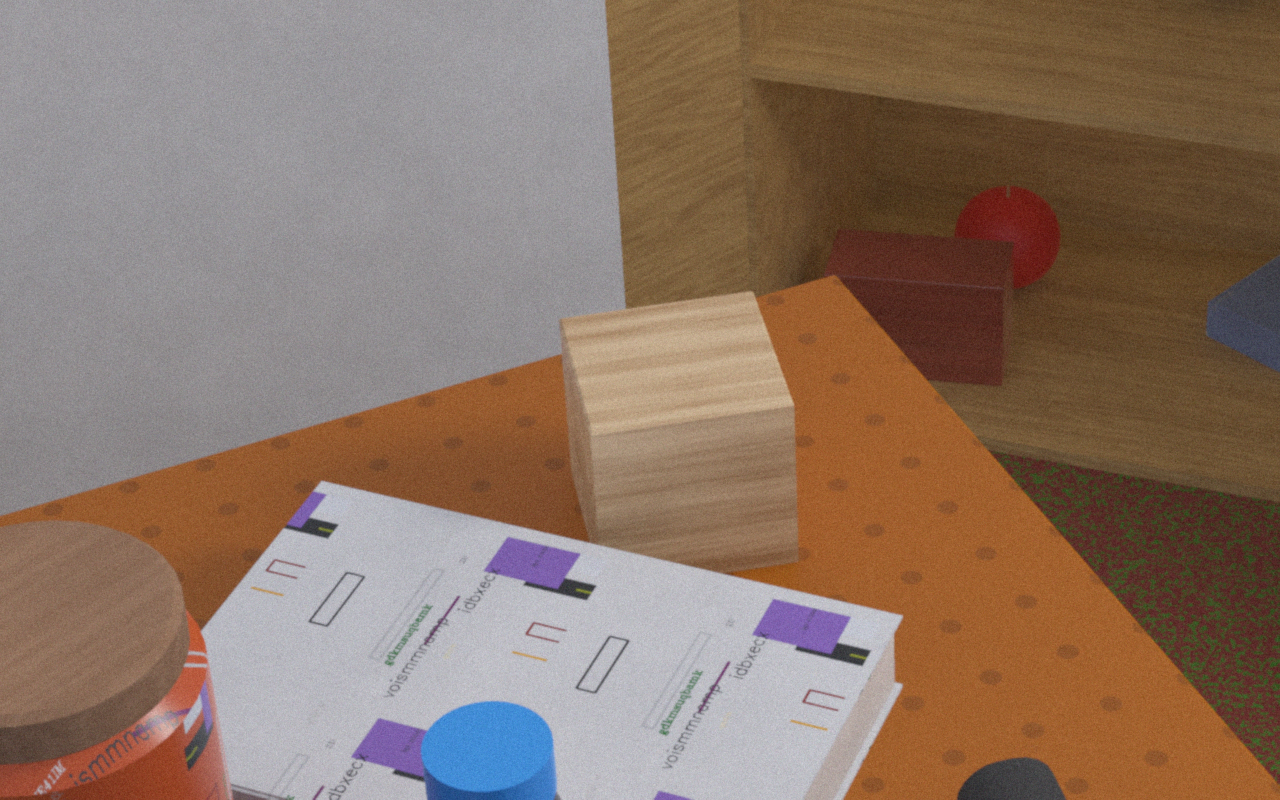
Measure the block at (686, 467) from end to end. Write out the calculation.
Real size ≈ 8.2 cm
Endpoints: (663, 304), (701, 568)
Apparent size = sqrt((701 - 663)^2 + (568 - 304)^2) = 267 px
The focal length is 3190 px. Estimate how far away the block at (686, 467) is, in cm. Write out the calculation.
Distance from the camera = focal length * real size / apparent size = 3190 * 8.2 / 267 = 98.0 cm
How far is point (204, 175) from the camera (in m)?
1.255
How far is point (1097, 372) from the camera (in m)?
2.270
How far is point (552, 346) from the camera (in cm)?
137.0
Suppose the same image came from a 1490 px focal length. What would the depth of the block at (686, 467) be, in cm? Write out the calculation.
Distance from the camera = focal length * real size / apparent size = 1490 * 8.2 / 267 = 45.8 cm
